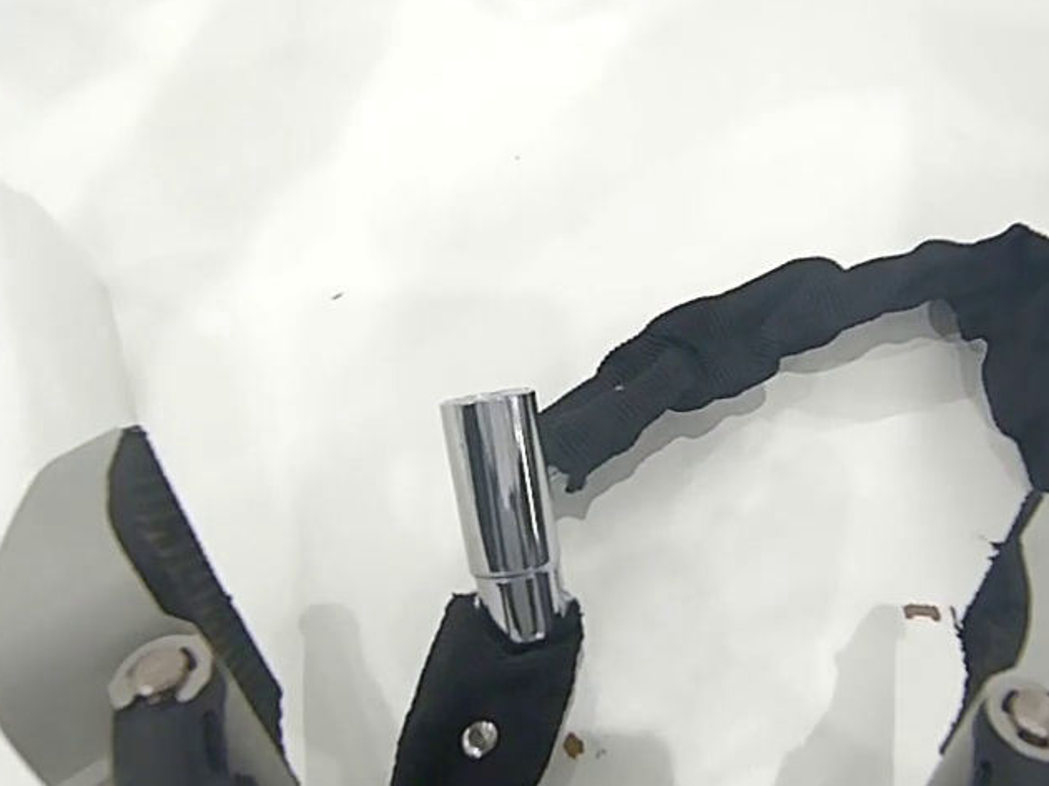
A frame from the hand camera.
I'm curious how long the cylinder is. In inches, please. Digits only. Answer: 1.9
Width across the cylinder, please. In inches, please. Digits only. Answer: 0.7
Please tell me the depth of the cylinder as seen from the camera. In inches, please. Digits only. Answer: 5.9
